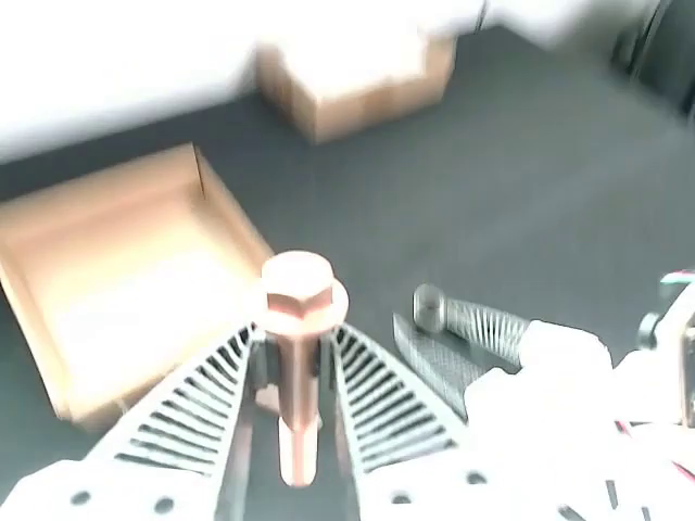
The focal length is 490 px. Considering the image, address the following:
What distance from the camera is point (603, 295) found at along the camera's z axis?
19.34 inches

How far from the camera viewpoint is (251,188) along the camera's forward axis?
53.8 centimetres

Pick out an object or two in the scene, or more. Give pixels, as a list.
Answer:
- copper bolt (302, 308)

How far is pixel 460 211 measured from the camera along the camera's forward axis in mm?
549

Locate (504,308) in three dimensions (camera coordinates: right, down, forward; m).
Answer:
(0.157, 0.054, 0.468)

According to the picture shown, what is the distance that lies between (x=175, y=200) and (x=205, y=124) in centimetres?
14.2

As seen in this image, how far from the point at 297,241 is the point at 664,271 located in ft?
1.29

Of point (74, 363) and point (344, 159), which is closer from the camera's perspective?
point (74, 363)

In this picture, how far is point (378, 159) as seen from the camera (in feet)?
1.97

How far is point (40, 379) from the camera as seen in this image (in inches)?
15.39

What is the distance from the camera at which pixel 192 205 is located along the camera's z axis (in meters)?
0.51

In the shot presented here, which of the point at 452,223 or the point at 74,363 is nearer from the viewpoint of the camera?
the point at 74,363

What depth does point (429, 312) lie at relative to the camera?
0.46 m

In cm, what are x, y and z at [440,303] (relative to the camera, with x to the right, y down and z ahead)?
(9.5, 4.8, 46.2)

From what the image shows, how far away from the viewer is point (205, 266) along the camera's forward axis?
0.46m

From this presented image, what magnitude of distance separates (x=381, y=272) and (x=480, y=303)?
98 mm

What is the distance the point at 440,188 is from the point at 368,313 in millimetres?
199

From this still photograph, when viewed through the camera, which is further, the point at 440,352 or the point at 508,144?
the point at 508,144
